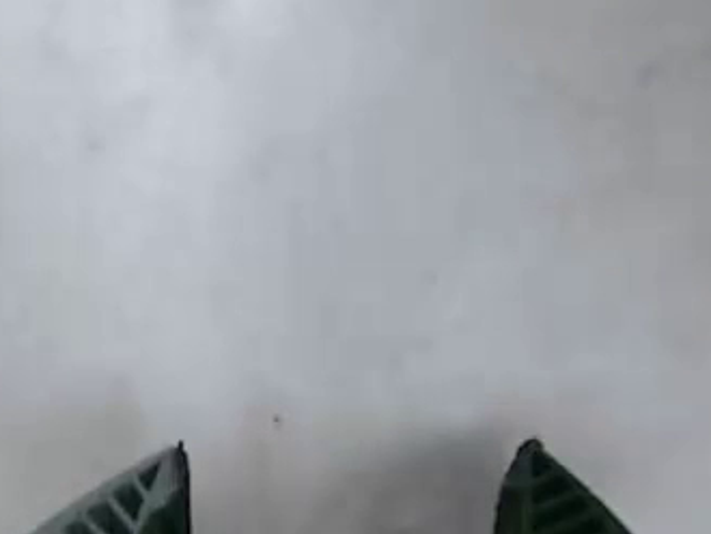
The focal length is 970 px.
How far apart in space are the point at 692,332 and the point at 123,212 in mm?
82

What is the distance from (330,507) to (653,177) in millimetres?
61

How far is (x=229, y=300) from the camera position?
0.142m

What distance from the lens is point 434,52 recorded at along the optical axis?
0.459 ft

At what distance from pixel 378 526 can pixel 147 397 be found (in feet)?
0.127

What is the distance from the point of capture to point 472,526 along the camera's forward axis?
13.0cm

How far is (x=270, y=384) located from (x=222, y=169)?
3.3cm

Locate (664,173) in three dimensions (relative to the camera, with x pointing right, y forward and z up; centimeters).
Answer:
(3.9, 13.1, 1.2)

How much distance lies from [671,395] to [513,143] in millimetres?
38

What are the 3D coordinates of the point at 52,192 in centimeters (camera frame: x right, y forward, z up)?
(-4.8, 15.0, 1.2)

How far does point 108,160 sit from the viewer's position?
0.149m

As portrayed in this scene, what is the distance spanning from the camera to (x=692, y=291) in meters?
0.128

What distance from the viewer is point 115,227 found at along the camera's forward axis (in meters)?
0.147

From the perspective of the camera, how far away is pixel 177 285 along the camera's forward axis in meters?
0.144

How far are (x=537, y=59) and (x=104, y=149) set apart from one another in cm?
6.5

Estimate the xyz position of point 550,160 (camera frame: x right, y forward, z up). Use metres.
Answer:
(0.026, 0.134, 0.014)

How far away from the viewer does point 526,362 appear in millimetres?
131

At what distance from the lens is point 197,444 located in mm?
140
